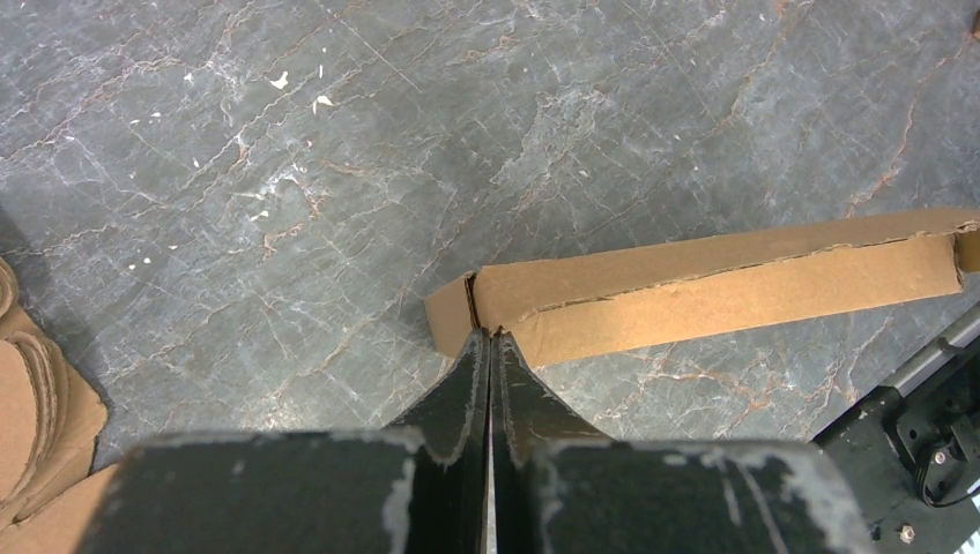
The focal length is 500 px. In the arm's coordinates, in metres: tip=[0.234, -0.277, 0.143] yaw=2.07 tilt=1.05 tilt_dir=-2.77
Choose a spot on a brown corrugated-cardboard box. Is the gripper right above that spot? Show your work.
Brown corrugated-cardboard box: pixel (617, 300)
Spot straight below the gripper: (441, 349)
Gap right in the picture ≈ 0.040 m
Gap up in the picture ≈ 0.012 m
Picture right, in the arm's axes = (cos(yaw), sin(yaw)) = (cos(2.07), sin(2.07)) = (-0.479, 0.878)
Picture up, in the arm's axes = (-sin(yaw), cos(yaw)) = (-0.878, -0.479)
Move = gap right × picture right + gap up × picture up = 0.040 × (-0.479, 0.878) + 0.012 × (-0.878, -0.479) = (-0.030, 0.029) m
Target = tip + move = (0.234, -0.277) + (-0.030, 0.029) = (0.204, -0.248) m
Length of the move = √((-0.030)² + 0.029²) = 0.042 m
Lined up (within 0.02 m)? 0.042 ≥ 0.02, so no
